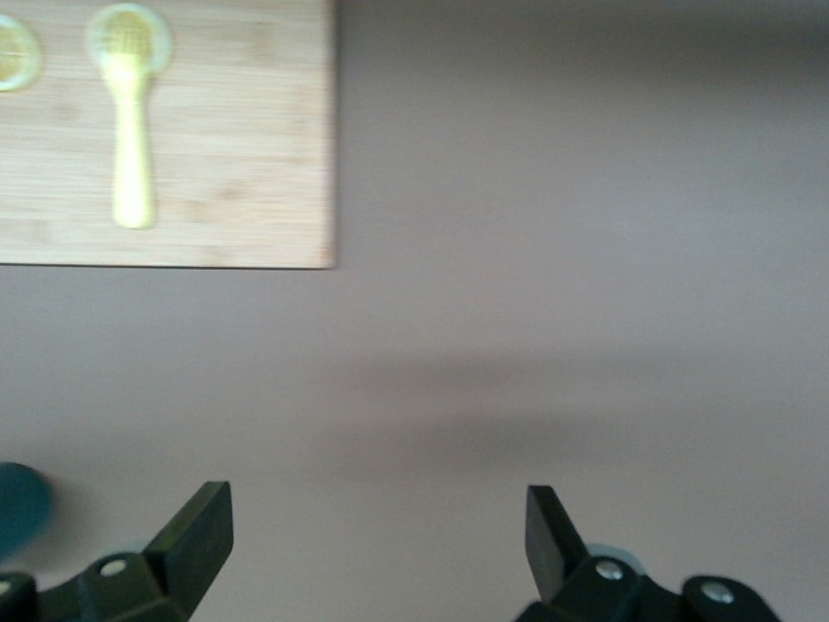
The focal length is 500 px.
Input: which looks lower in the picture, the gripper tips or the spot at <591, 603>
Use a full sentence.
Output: The spot at <591, 603> is lower in the picture.
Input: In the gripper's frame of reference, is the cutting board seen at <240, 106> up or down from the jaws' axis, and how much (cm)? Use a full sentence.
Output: The TCP, moving up or down in the gripper's frame to center on the cutting board seen at <240, 106>, needs to go 20.5 cm up.
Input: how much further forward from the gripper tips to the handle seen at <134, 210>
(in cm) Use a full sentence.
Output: Along where the gripper points, the separation between its tips and the handle seen at <134, 210> is 27.7 cm.
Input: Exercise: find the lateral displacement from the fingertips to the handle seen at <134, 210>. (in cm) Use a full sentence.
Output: Seen from the wrist camera, the handle seen at <134, 210> is offset from the fingertips by 22.8 cm to the left.
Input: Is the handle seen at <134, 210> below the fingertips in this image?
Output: No.
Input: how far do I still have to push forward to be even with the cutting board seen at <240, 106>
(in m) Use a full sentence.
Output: To be level with the cutting board seen at <240, 106>, the gripper must still advance 0.293 m.
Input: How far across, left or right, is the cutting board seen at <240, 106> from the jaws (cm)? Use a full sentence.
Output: With respect to the gripper tips, the lateral displacement of the cutting board seen at <240, 106> is 14.0 cm to the left.
